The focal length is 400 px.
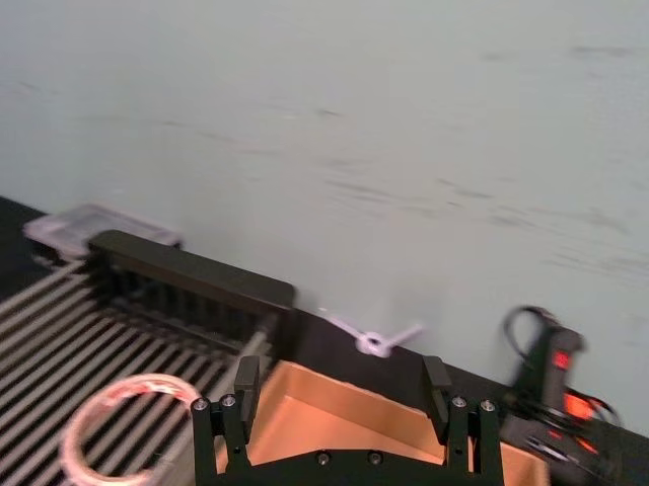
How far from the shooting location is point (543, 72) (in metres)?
0.253

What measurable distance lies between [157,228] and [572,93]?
0.436 meters

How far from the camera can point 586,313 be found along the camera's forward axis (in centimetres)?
31.3

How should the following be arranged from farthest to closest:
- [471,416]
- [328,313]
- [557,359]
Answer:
[328,313] > [557,359] > [471,416]

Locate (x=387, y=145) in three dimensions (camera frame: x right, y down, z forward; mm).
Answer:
(49, -84, 321)

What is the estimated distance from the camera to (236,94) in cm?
36.3

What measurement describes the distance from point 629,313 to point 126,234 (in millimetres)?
441

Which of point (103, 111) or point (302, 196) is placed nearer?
point (302, 196)

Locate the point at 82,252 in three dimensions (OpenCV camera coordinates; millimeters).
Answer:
(-266, 4, 431)

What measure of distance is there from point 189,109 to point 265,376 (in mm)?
268

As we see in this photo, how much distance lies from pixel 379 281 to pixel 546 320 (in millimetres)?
145

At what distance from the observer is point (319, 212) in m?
0.381

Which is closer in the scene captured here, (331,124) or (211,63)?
(331,124)

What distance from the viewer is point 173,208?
1.547ft

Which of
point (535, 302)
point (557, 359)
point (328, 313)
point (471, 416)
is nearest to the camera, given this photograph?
point (471, 416)

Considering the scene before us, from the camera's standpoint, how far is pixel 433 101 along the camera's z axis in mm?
291

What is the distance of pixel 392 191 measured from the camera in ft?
1.109

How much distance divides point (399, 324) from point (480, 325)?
3.09 inches

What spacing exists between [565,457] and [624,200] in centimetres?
18.6

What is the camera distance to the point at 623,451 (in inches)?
12.93

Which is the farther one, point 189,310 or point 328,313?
point 328,313

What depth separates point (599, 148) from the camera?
0.258 m

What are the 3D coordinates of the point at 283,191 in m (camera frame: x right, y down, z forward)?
(-0.042, -0.056, 0.389)
